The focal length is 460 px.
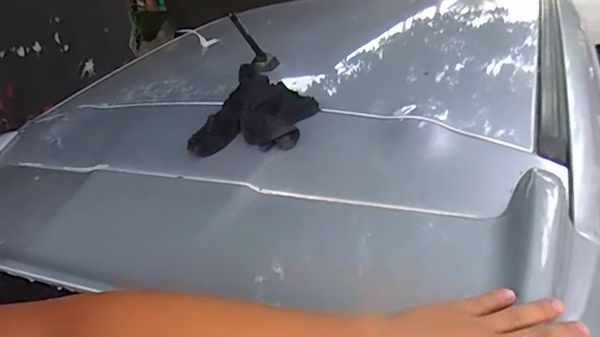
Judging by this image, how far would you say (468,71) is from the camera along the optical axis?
2.05m

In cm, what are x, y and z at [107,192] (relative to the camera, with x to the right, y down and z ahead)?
(-26.9, 3.3, 63.1)

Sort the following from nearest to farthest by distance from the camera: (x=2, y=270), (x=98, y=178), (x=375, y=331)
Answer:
1. (x=375, y=331)
2. (x=2, y=270)
3. (x=98, y=178)

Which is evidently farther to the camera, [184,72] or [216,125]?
[184,72]

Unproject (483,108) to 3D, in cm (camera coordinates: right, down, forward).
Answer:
(60.0, -19.7, 152.8)

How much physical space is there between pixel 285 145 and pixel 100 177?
0.866ft

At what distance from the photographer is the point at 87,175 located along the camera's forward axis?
0.67 m

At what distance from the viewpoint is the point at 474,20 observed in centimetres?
220.1

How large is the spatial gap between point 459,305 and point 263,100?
0.38 metres

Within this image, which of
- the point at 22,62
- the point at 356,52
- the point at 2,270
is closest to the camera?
the point at 2,270

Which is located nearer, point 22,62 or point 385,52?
point 22,62

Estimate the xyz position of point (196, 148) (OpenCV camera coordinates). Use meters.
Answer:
(-0.141, -0.027, 0.624)

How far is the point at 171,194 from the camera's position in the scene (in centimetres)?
60.9

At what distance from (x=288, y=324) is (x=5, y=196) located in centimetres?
61.0

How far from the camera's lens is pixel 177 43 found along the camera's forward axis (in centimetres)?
132.1

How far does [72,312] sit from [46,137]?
589 mm

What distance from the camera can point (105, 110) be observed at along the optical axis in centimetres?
83.4

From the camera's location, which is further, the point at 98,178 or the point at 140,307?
the point at 98,178

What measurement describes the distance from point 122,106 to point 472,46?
1751mm

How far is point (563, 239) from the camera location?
0.48m

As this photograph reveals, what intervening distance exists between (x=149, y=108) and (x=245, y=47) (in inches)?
13.22

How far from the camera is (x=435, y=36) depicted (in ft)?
6.95

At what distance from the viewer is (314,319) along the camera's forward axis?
327 millimetres
